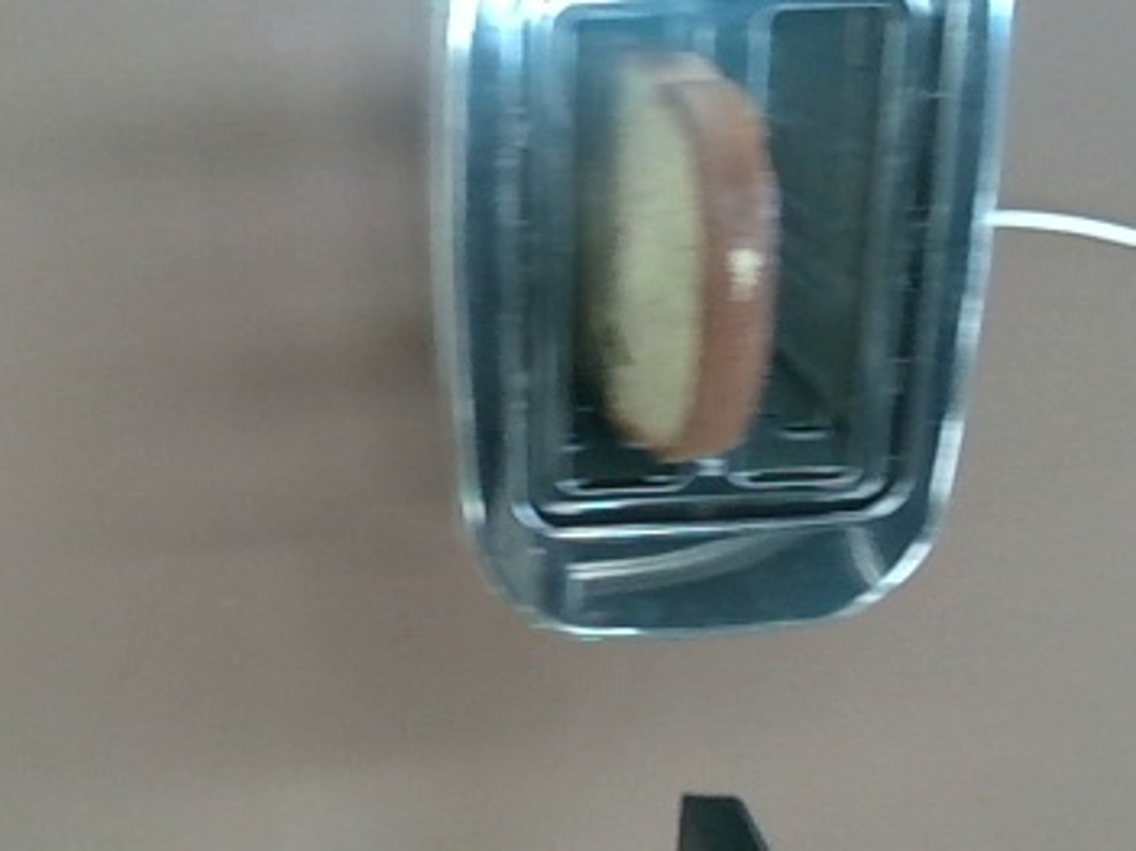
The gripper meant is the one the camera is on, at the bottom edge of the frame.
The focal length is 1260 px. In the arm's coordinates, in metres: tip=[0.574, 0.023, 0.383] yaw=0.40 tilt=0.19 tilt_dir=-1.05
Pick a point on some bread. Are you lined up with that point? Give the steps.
Bread: at (681, 192)
Spot straight below the gripper: (347, 231)
Error right in the picture ≈ 0.084 m
Error up in the picture ≈ 0.053 m
Picture right, in the arm's axes = (cos(yaw), sin(yaw)) = (cos(0.40), sin(0.40)) = (0.921, 0.389)
Picture up, in the arm's axes = (-sin(yaw), cos(yaw)) = (-0.389, 0.921)
Move = error right * picture right + error up * picture up = 0.084 * (0.921, 0.389) + 0.053 * (-0.389, 0.921) = (0.057, 0.081) m
Target = tip + move = (0.574, 0.023) + (0.057, 0.081) = (0.631, 0.104) m
Length of the move = sqrt(0.057^2 + 0.081^2) = 0.099 m
Lined up (within 0.02 m)? 0.099 >= 0.02, so no
